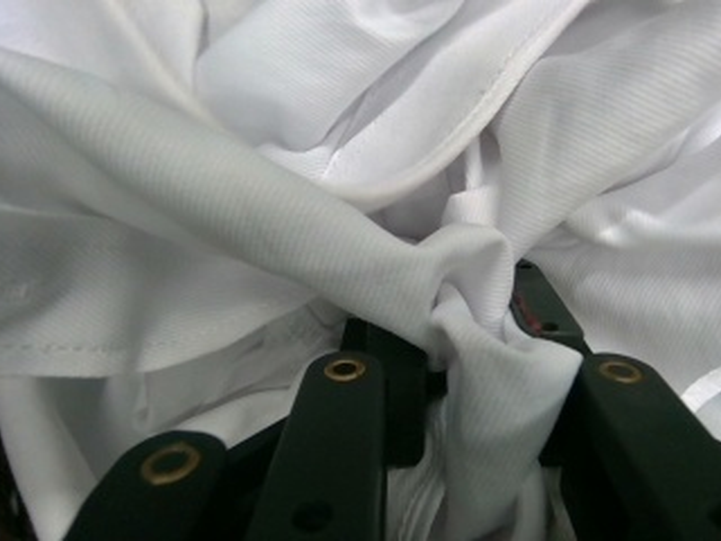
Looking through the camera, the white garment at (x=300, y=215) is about 8 centimeters away.
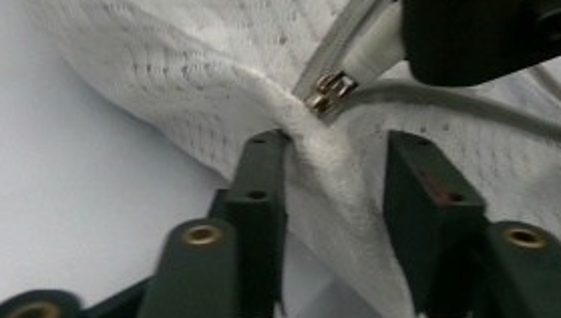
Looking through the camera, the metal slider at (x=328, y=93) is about 11 centimeters away.
